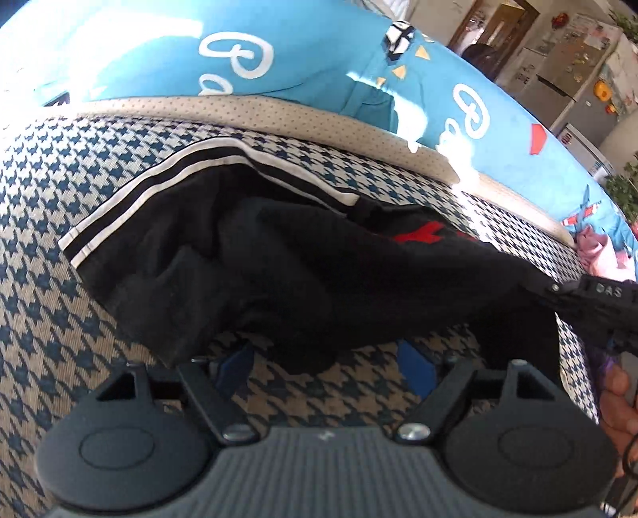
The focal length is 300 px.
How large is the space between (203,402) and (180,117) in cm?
29.6

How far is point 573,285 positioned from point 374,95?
0.289 metres

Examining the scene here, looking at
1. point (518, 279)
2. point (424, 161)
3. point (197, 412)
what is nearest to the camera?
point (197, 412)

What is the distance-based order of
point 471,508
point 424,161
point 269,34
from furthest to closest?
point 424,161 → point 269,34 → point 471,508

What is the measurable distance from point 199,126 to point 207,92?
0.038 meters

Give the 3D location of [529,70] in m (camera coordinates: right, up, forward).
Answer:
(1.867, 1.872, 1.739)

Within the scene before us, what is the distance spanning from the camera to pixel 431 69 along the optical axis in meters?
0.291

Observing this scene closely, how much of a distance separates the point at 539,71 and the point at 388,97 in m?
2.691

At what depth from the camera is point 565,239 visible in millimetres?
513

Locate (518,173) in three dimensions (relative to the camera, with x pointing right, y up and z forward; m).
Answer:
(0.330, 0.173, 0.409)

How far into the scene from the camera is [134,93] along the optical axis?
220 millimetres

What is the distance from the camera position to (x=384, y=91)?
11.80 inches

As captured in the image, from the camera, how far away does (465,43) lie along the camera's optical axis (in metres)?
2.669

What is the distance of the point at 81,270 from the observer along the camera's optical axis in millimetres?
133

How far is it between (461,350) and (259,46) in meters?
0.359

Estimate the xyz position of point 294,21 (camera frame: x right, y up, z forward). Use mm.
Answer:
(-34, 271, 231)

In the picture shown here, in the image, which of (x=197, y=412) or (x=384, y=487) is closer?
(x=384, y=487)

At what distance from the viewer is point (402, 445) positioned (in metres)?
0.056

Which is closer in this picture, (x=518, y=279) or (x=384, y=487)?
(x=384, y=487)

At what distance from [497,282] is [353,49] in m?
0.285

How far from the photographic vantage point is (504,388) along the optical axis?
0.071 meters

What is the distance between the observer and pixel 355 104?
0.306 metres

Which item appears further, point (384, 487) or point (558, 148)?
point (558, 148)
